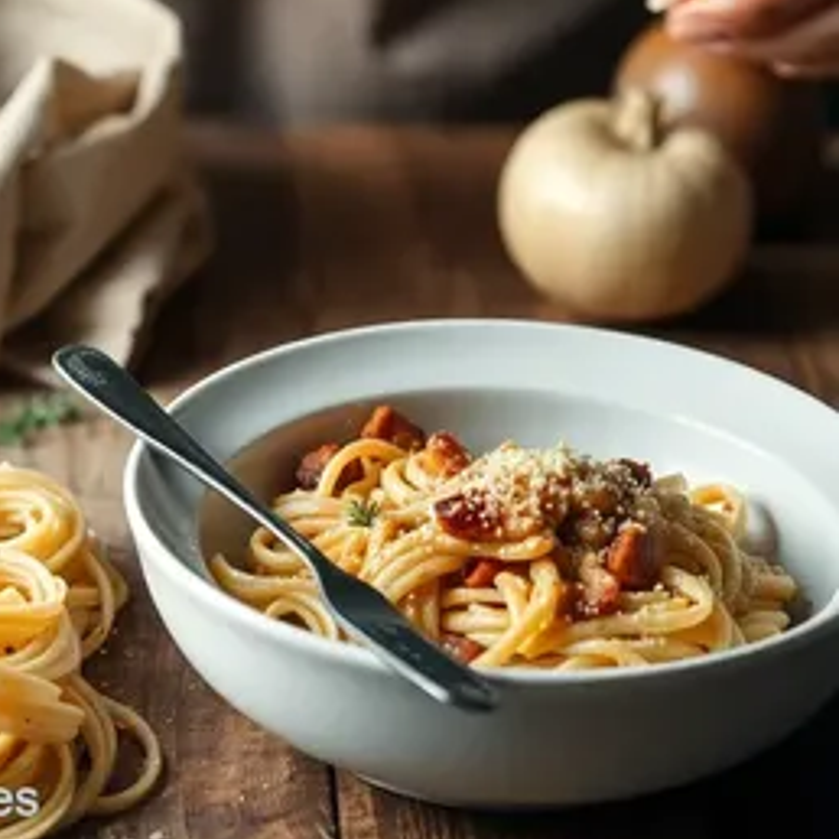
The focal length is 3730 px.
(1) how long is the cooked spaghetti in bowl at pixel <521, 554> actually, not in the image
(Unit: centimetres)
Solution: Approximately 16.8cm.
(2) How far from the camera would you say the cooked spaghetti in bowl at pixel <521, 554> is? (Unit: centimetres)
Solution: About 107.1cm.
